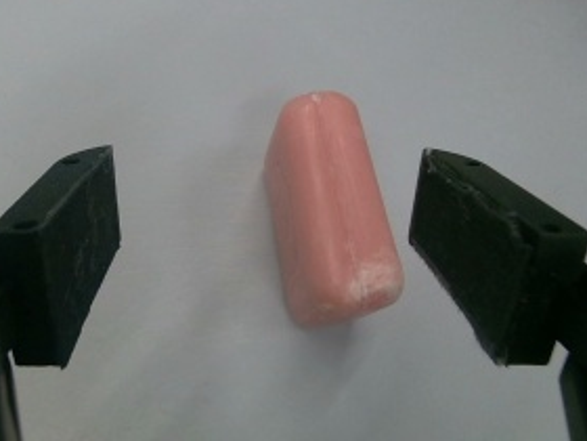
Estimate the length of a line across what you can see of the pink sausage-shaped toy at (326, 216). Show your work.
Actual size ≈ 7.7 cm
Endpoints: (297, 99), (352, 317)
Apparent size = √((352 − 297)² + (317 − 99)²) = 225 px
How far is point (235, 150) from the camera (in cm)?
21.2
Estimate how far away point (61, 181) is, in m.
0.090
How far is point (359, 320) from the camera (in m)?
0.185
